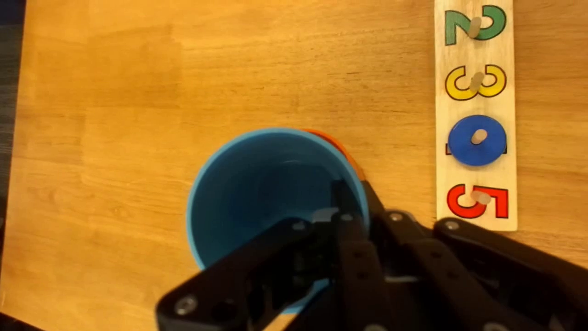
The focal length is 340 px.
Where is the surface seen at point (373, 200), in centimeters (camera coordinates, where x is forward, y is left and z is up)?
(14.6, -3.4, -1.4)

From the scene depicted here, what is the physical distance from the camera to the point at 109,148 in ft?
1.367

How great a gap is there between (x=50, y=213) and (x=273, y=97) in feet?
1.165

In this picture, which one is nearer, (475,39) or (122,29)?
(475,39)

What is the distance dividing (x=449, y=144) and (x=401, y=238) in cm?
17.0

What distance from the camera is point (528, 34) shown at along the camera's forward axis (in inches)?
9.97

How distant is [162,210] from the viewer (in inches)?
14.91

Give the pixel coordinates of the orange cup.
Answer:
(339,145)

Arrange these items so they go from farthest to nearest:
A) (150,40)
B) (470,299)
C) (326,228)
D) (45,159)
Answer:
(45,159)
(150,40)
(326,228)
(470,299)

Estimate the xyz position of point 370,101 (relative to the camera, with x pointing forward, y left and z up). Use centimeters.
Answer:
(29.6, -6.7, 5.8)

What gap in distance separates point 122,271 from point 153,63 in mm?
247

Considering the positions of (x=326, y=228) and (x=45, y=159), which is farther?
(x=45, y=159)

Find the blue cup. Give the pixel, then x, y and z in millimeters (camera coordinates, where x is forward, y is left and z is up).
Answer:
[257,193], at (206, 23, -16)

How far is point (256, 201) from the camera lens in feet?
0.675

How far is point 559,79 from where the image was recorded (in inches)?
9.63

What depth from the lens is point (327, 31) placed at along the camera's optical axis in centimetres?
31.3

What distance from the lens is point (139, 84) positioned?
401mm

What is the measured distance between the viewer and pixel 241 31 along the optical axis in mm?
349

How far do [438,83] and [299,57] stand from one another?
12.8cm
